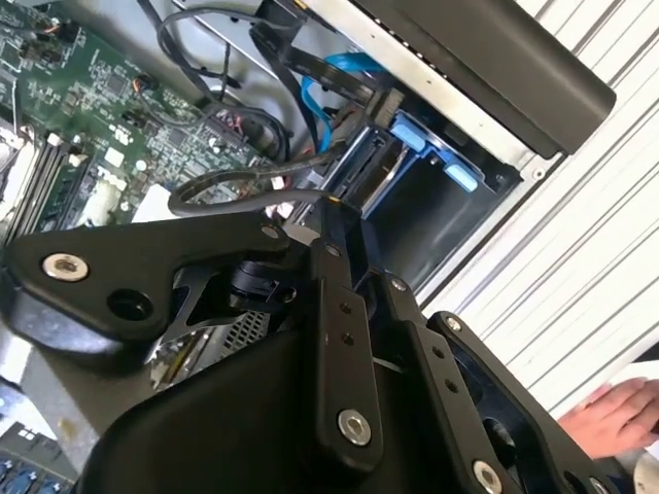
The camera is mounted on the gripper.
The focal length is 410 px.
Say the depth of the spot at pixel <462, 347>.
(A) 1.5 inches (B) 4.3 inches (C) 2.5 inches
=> (B)
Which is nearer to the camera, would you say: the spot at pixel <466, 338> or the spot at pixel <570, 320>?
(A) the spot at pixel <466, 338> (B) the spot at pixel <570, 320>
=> (A)
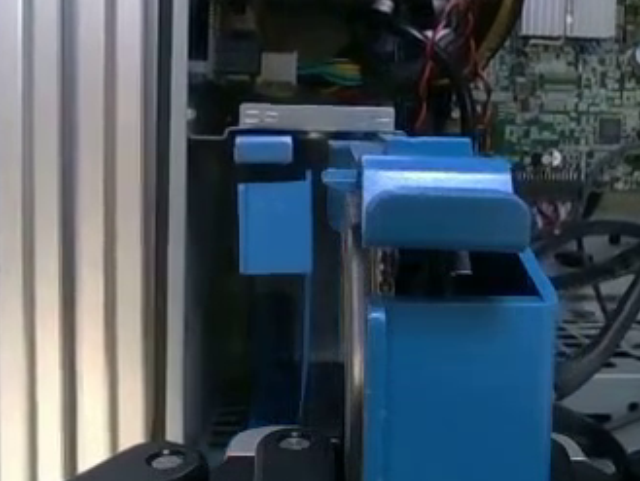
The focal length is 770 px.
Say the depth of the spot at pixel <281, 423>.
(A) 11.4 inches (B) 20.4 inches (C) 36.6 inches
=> (A)
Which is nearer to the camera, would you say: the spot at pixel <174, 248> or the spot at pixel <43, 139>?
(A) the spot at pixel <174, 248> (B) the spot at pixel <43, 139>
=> (A)
